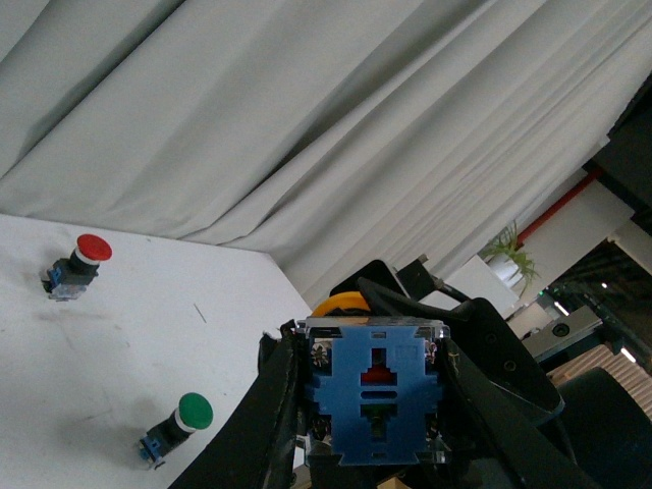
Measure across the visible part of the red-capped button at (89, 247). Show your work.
True span: about 3.3 cm
Edge pixels: (78, 247), (110, 247)
Apparent span = 110 - 78 = 32 px
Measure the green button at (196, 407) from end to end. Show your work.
True span: about 3.2 cm
Edge pixels: (196, 393), (196, 428)
Apparent span = 428 - 393 = 35 px
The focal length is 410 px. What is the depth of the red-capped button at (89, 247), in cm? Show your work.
Distance from the camera = focal length * true span / apparent span = 410 * 3.3 / 32 = 42.3 cm
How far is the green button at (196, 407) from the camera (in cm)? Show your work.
Distance from the camera = focal length * true span / apparent span = 410 * 3.2 / 35 = 37.5 cm
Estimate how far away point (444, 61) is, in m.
0.724
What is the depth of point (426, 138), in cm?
92.6
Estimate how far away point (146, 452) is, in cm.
38.7
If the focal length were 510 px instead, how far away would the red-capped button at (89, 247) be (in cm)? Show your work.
Distance from the camera = focal length * true span / apparent span = 510 * 3.3 / 32 = 52.6 cm
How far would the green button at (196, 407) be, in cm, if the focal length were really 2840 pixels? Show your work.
Distance from the camera = focal length * true span / apparent span = 2840 * 3.2 / 35 = 259.7 cm
